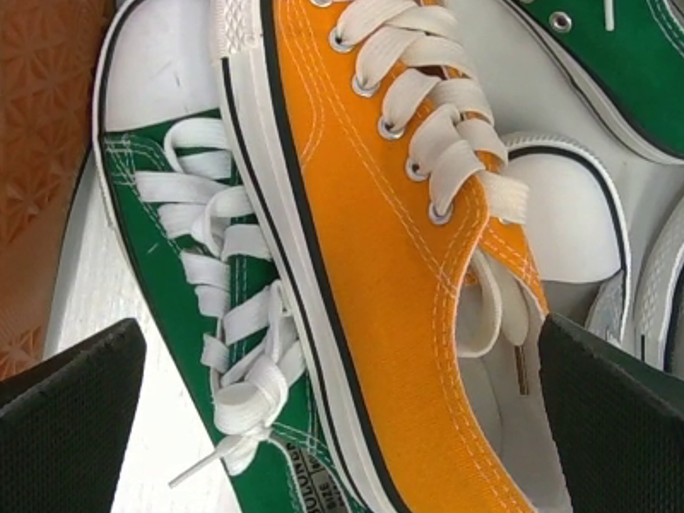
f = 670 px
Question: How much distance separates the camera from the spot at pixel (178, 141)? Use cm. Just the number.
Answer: 24.0

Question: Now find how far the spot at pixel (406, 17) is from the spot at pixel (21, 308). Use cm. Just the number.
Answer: 17.6

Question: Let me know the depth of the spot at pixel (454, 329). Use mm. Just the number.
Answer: 202

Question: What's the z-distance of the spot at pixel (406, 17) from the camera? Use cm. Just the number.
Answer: 22.4

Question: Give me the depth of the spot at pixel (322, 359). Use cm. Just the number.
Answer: 22.2

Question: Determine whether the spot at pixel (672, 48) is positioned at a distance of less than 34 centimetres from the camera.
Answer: Yes

